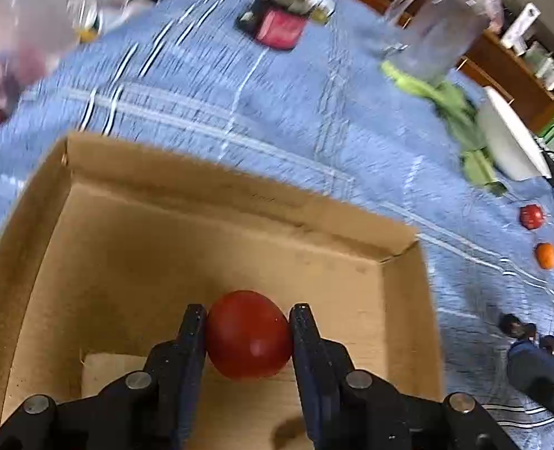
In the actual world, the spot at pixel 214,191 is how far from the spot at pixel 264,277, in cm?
I'd say 5.1cm.
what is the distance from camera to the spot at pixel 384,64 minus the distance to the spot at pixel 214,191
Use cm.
About 21.0cm further away.
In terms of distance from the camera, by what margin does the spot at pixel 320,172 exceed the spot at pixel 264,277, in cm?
Roughly 4.1cm.
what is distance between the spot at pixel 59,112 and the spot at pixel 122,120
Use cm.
~4.3cm
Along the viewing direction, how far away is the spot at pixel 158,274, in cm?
About 15.6cm.
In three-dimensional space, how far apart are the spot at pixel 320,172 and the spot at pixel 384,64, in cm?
About 25.2cm apart.
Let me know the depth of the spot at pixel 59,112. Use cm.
Depth: 17.1cm.
